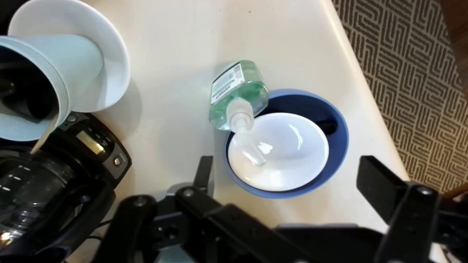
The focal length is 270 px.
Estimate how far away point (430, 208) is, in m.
0.097
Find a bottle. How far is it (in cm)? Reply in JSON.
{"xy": [239, 91], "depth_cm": 27.6}
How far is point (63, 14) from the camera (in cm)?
31.2
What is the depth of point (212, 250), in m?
0.098
